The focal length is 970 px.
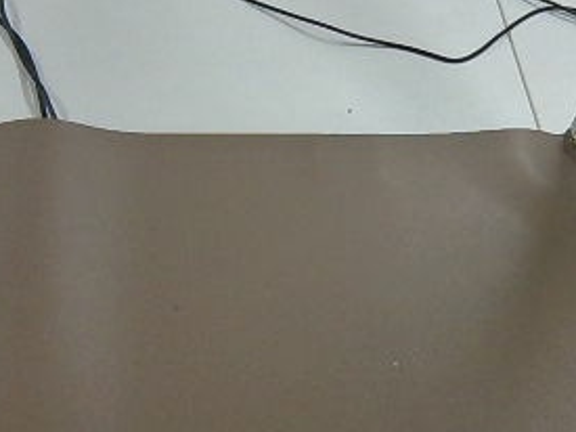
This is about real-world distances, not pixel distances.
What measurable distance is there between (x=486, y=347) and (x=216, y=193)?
170 millimetres

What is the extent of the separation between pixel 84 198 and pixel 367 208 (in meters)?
0.153

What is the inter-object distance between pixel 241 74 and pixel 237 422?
349mm

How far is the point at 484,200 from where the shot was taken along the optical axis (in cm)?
56.4

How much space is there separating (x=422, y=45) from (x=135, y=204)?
34.8 centimetres

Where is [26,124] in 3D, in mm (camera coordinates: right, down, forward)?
(-143, -50, 559)

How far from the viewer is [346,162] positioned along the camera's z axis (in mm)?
571

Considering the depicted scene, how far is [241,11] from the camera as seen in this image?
0.794 m

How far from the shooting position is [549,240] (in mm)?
552

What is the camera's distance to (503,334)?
1.679ft

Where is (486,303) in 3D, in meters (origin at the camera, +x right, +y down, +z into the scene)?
(0.108, 0.048, 0.522)

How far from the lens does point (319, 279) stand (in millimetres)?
521

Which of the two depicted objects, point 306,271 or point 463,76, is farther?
point 463,76

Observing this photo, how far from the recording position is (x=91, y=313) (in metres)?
0.497

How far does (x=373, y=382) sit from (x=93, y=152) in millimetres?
202

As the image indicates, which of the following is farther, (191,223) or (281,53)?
(281,53)

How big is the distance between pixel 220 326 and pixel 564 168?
234 mm

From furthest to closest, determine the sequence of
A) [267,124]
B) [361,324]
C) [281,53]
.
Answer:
[281,53] → [267,124] → [361,324]

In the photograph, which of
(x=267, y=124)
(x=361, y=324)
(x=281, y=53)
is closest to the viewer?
(x=361, y=324)

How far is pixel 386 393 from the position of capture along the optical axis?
48.6cm

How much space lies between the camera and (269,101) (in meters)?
0.738

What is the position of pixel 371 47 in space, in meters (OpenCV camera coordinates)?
(0.068, -0.137, 0.786)
